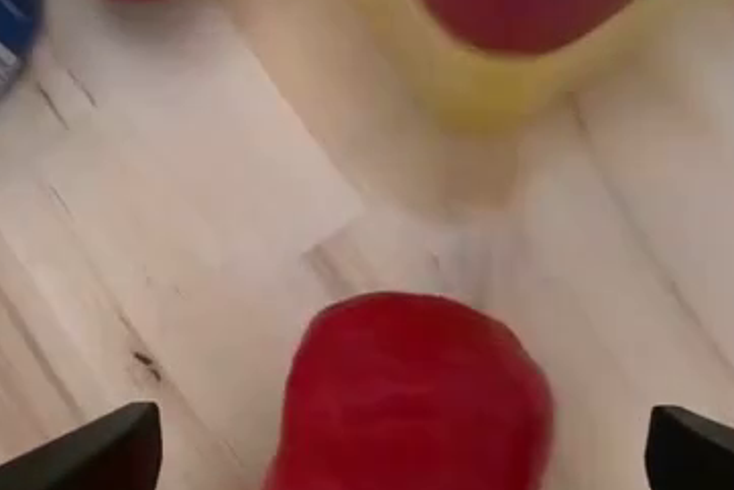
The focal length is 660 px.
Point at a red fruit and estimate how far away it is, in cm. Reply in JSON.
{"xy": [403, 486], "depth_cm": 11.9}
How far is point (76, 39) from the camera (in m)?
0.191
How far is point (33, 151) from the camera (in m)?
0.191
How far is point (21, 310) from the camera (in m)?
0.189
